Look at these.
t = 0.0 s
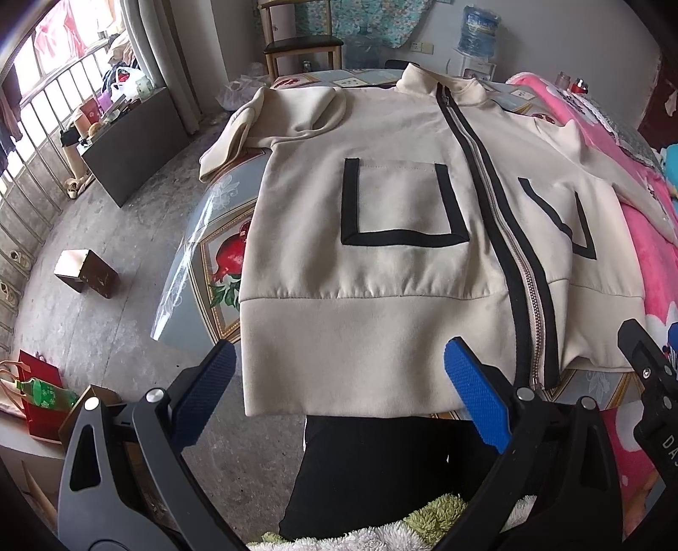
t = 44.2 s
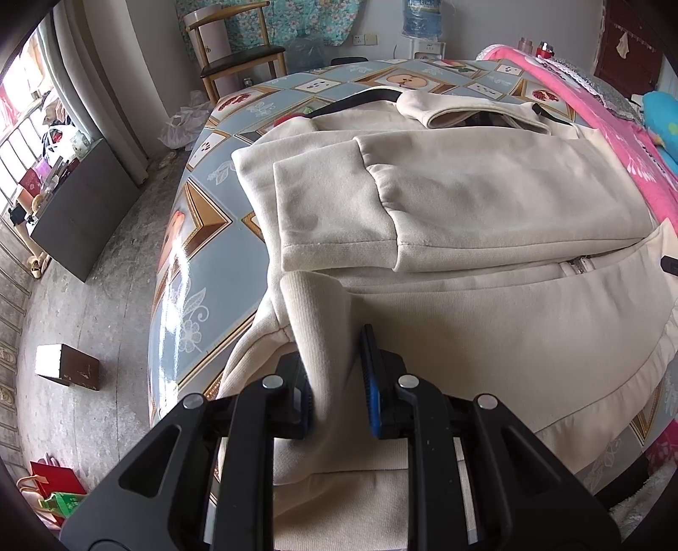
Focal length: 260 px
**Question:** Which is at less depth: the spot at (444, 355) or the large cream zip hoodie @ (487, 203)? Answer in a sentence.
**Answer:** When the spot at (444, 355) and the large cream zip hoodie @ (487, 203) are compared by distance to the camera, the closer is the spot at (444, 355).

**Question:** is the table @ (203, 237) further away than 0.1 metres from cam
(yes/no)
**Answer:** yes

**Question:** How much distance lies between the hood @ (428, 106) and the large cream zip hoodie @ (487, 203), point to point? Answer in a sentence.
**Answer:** Measured in 3D, the distance from the hood @ (428, 106) to the large cream zip hoodie @ (487, 203) is 0.125 metres.

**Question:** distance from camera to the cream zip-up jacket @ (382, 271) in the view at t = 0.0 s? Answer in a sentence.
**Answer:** Relative to the camera, the cream zip-up jacket @ (382, 271) in the view at t = 0.0 s sits at a depth of 0.202 metres.

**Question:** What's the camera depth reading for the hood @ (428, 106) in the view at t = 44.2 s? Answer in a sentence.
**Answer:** The distance from the camera to the hood @ (428, 106) in the view at t = 44.2 s is 0.213 metres.

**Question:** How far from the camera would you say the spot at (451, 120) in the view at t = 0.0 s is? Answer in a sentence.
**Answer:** The range from the camera to the spot at (451, 120) in the view at t = 0.0 s is 0.347 metres.

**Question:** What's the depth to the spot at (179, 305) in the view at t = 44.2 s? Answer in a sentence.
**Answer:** From the lens, the spot at (179, 305) in the view at t = 44.2 s is about 0.159 metres away.

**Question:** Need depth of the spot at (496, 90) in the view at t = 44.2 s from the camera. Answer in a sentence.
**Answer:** From where the picture was taken, the spot at (496, 90) in the view at t = 44.2 s is about 0.329 metres away.

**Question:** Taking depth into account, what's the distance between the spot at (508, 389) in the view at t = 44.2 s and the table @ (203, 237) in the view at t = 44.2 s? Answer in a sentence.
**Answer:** The distance separating the spot at (508, 389) in the view at t = 44.2 s and the table @ (203, 237) in the view at t = 44.2 s is roughly 0.231 metres.

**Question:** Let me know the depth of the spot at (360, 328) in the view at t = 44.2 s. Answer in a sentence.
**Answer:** The estimated depth of the spot at (360, 328) in the view at t = 44.2 s from the camera is 0.118 metres.

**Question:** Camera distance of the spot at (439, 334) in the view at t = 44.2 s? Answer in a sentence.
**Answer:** From where the picture was taken, the spot at (439, 334) in the view at t = 44.2 s is about 0.119 metres away.

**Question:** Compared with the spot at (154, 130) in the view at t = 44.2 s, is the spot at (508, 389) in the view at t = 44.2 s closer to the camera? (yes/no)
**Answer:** yes

